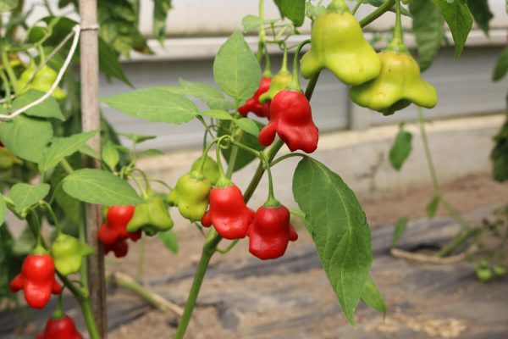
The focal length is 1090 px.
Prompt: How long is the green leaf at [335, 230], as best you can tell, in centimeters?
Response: It's 11.9 centimeters long.

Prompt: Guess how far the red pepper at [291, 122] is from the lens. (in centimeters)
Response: I'd estimate 76.0 centimeters.

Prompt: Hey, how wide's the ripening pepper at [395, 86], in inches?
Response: About 2.1 inches across.

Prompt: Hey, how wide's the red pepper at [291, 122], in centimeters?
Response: Something like 4.5 centimeters.

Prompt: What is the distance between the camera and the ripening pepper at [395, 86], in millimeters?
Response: I'd say 727 millimeters.

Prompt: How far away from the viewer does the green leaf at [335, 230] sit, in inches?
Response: Its depth is about 30.3 inches.

